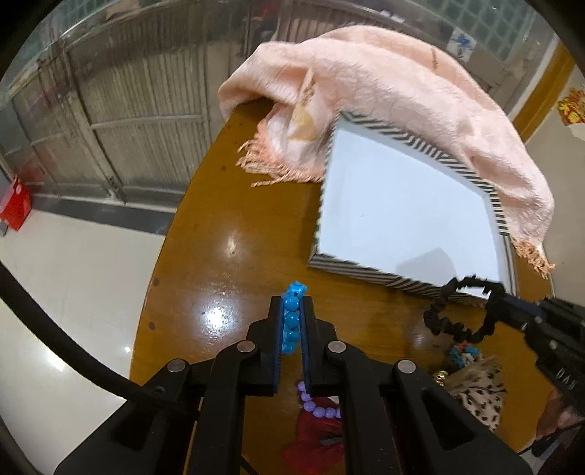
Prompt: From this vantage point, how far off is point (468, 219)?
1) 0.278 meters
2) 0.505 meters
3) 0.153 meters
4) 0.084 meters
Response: 1

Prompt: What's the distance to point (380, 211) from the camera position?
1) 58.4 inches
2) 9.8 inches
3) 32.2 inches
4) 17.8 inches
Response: 2

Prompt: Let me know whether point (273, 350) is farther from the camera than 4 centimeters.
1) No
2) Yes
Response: 2

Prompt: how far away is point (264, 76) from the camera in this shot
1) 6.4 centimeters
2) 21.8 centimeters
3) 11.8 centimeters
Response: 2

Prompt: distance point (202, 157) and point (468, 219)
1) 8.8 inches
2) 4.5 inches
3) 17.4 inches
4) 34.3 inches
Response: 4

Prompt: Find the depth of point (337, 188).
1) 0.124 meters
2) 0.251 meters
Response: 2

